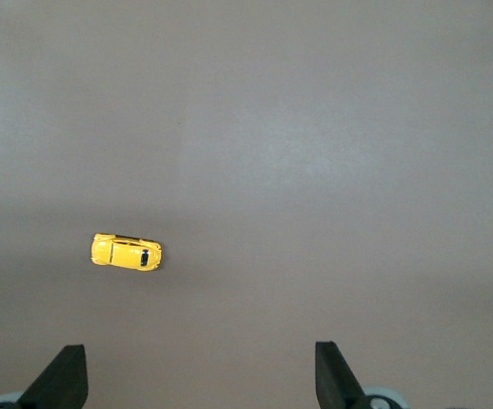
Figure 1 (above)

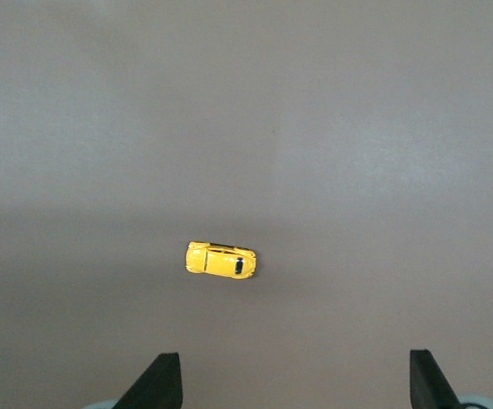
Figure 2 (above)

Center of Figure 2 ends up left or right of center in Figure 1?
left

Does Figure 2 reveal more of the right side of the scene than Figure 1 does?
no

